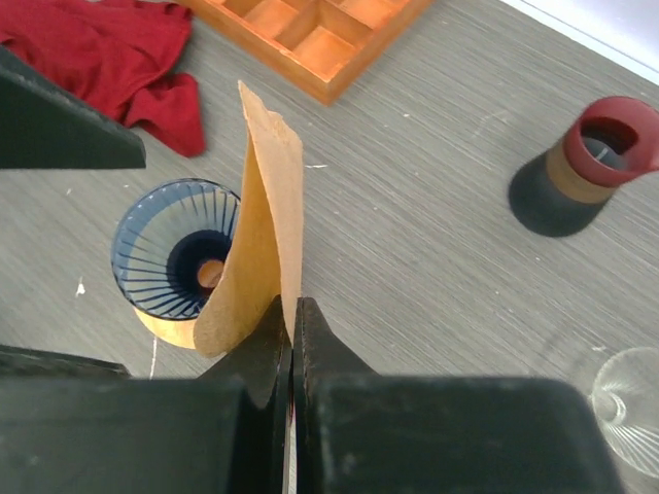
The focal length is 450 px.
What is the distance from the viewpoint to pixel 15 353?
0.349ft

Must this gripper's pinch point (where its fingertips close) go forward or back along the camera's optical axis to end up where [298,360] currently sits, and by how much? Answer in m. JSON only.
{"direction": "back", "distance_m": 0.058}

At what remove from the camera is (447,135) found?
1.708 feet

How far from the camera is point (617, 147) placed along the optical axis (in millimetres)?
417

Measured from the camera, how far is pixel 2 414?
0.101ft

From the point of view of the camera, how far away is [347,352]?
0.095 meters

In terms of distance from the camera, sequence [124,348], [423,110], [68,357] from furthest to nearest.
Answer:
1. [423,110]
2. [124,348]
3. [68,357]

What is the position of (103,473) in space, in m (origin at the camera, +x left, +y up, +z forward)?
(0.015, -0.015, 0.029)

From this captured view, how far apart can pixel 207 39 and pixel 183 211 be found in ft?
1.165

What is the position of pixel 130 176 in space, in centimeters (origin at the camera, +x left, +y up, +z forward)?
(23.3, 8.3, 50.7)

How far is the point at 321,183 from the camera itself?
503mm

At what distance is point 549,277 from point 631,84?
0.867 ft

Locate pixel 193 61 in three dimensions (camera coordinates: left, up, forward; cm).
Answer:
(17.3, 23.6, 55.6)

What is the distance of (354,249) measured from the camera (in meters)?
0.479

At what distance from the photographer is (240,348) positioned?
9.5cm

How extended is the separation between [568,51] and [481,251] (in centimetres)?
28.4

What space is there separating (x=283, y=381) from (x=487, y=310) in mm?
415

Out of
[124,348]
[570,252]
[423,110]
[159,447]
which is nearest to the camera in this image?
[159,447]

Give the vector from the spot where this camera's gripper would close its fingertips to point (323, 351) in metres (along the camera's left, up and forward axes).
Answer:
(-0.011, -0.002, -0.054)

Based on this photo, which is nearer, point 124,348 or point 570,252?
point 124,348

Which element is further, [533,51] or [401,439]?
[533,51]

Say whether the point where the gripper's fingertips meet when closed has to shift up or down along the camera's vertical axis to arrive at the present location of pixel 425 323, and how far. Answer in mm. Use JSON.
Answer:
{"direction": "down", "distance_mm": 57}

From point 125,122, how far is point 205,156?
0.106 meters

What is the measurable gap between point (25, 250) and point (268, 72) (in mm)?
354

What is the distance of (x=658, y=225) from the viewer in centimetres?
48.5

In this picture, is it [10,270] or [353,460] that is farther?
[10,270]

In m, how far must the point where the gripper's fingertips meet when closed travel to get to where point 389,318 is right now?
0.321
